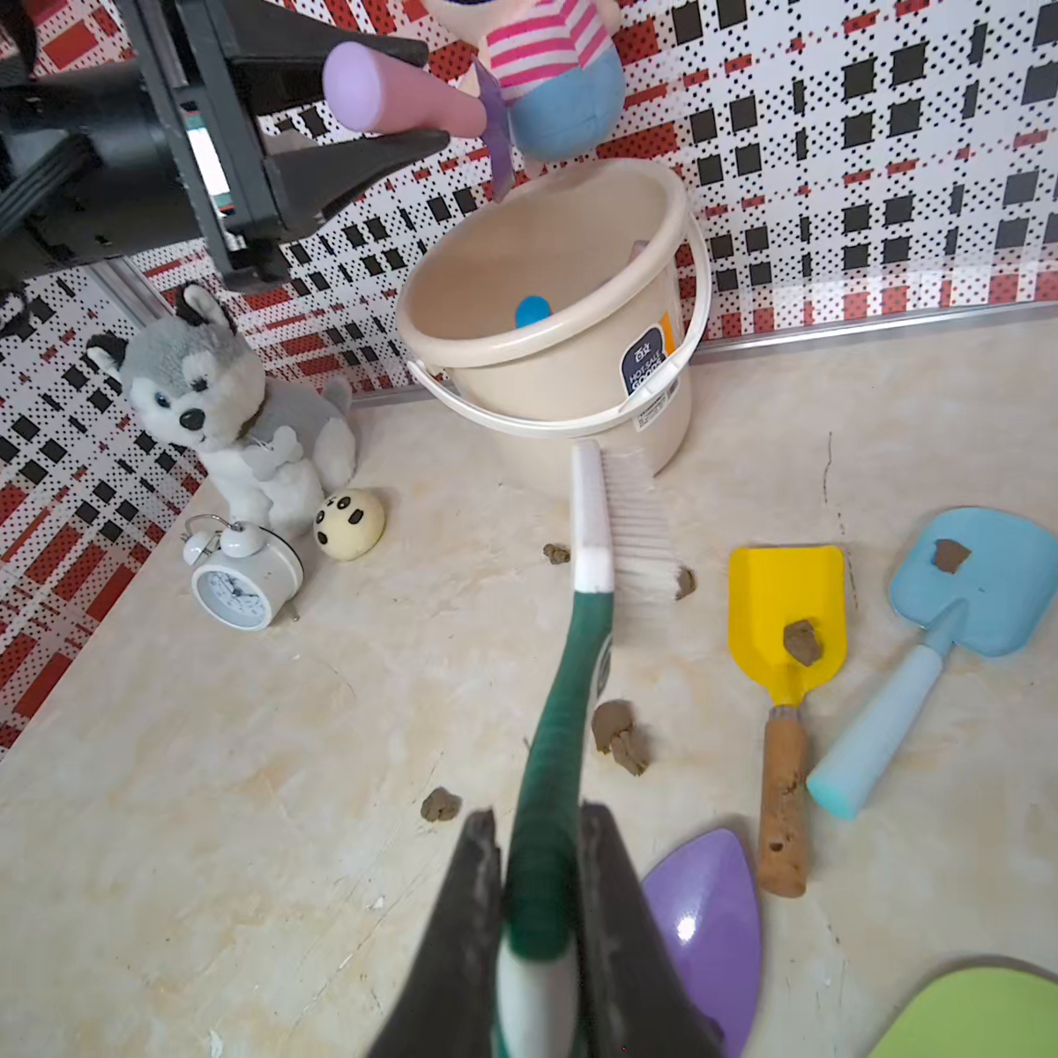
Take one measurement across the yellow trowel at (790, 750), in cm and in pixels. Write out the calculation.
Real size ≈ 19.0 cm
Edges: (785, 547), (795, 896)
Size in the image = √((795 - 785)² + (896 - 547)²) = 349 px
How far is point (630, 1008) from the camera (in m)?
0.060
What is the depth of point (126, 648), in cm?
62.9
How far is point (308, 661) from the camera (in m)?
0.518
